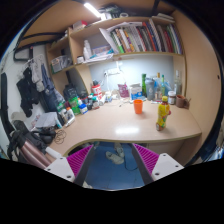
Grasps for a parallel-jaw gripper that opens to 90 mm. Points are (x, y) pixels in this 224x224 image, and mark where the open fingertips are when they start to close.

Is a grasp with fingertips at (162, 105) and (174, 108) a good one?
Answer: No

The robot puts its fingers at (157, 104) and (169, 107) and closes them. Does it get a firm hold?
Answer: No

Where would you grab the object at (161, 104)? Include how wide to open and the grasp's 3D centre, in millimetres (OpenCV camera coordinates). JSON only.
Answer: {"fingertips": [[159, 101], [170, 104]], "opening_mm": 69, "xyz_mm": [271, -43, 392]}

